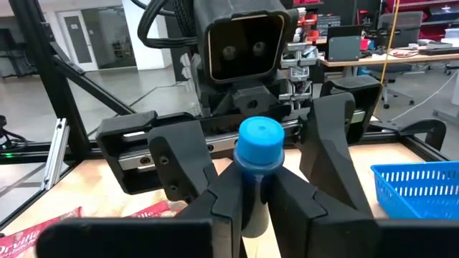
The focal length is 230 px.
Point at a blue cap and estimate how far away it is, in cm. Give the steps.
Location: (262, 135)
Endpoints: (258, 165), (261, 117)
Size in the image = √((261 - 258)² + (165 - 117)²) = 48 px
True size ≈ 1.8 cm
Depth = focal length × true size / size in the image = 230 × 1.8 / 48 = 8.6 cm
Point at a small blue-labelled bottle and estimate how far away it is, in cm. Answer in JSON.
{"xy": [259, 150], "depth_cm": 8.0}
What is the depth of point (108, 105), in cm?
48.6
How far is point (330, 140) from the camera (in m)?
0.129
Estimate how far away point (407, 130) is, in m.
0.480
